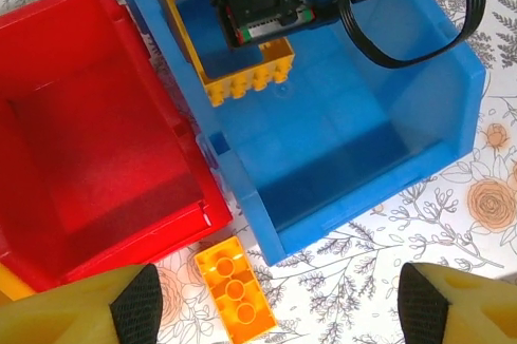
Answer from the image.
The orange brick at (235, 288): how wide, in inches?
Looks like 1.2 inches.
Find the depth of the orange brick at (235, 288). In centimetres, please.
Its depth is about 27.0 centimetres.
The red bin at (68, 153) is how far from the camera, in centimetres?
That's 30.7 centimetres.
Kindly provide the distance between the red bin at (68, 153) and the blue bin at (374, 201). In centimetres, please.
My estimate is 22.4 centimetres.
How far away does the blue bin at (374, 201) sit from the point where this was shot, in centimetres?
Maybe 25.5 centimetres.
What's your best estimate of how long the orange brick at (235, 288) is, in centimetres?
Around 6.4 centimetres long.
